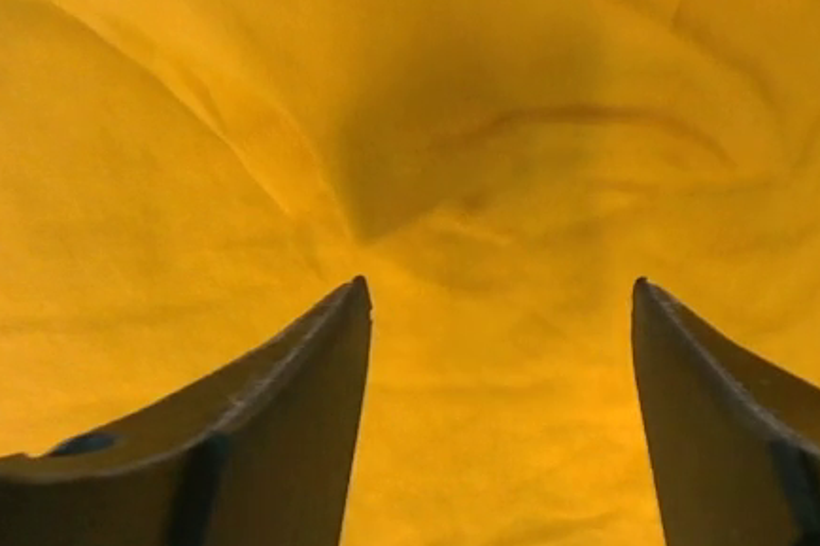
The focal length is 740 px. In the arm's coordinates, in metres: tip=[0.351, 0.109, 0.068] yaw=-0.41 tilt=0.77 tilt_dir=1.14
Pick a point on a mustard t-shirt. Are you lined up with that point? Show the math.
Mustard t-shirt: pixel (505, 31)
Spot straight below the gripper: (497, 256)
Gap right in the picture ≈ 0.002 m
Gap up in the picture ≈ 0.060 m
Picture right, in the arm's axes = (cos(yaw), sin(yaw)) = (cos(-0.41), sin(-0.41)) = (0.917, -0.399)
Picture up, in the arm's axes = (-sin(yaw), cos(yaw)) = (0.399, 0.917)
Move = gap right × picture right + gap up × picture up = 0.002 × (0.917, -0.399) + 0.060 × (0.399, 0.917) = (0.026, 0.054) m
Goal = tip + move = (0.351, 0.109) + (0.026, 0.054) = (0.377, 0.163) m
Length of the move = √(0.026² + 0.054²) = 0.060 m
Lined up (within 0.02 m)? 0.060 ≥ 0.02, so no
